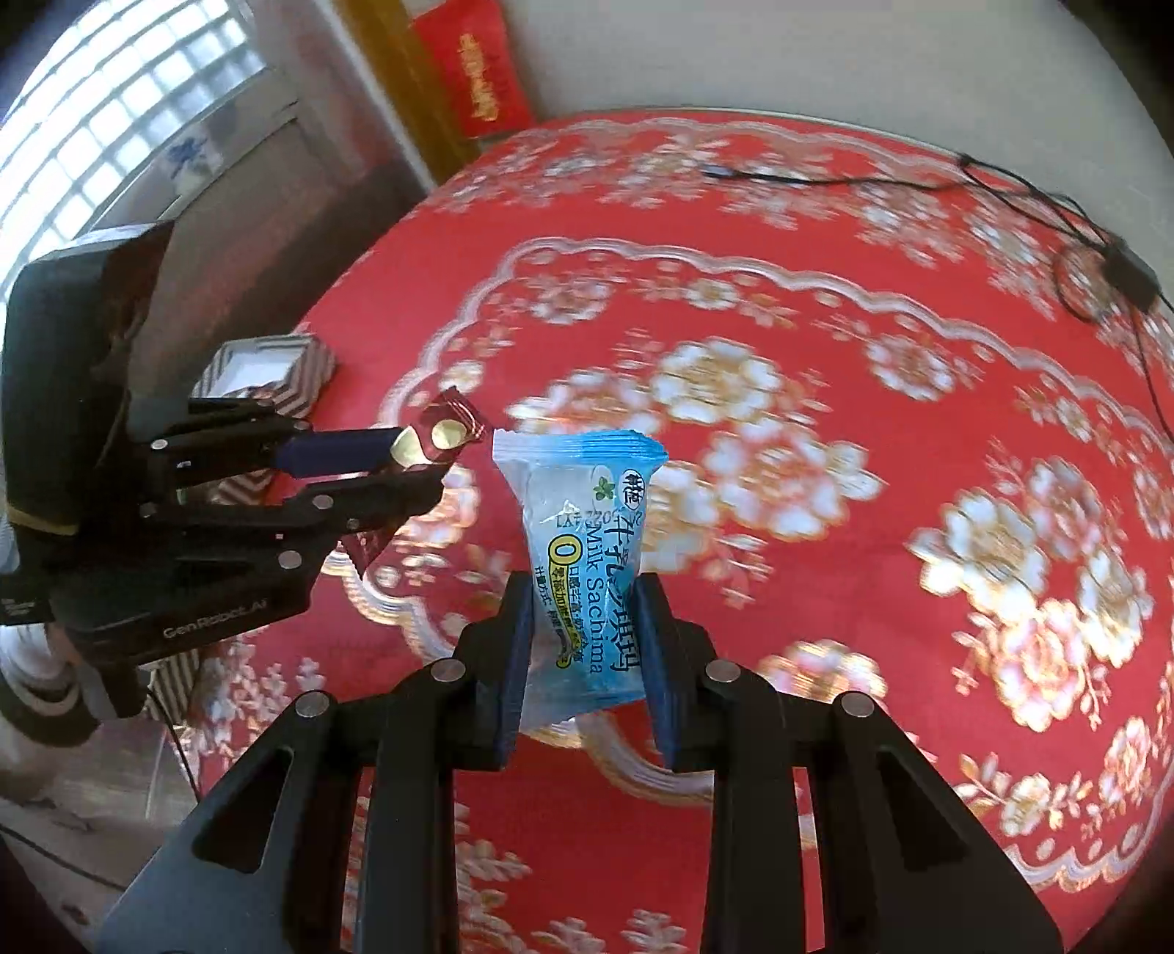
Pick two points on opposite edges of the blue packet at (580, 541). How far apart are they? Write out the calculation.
True size ≈ 7.3 cm
Endpoints: (580, 434), (580, 713)
Size in pixels = 713 − 434 = 279 px
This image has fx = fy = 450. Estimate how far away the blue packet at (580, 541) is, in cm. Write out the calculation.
Depth = focal length × true size ÷ size in pixels = 450 × 7.3 ÷ 279 = 11.8 cm
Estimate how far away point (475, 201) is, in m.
0.384
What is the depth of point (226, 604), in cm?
8.5
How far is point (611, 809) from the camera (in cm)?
13.4
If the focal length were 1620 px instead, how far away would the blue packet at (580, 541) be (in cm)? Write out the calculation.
Depth = focal length × true size ÷ size in pixels = 1620 × 7.3 ÷ 279 = 42.4 cm
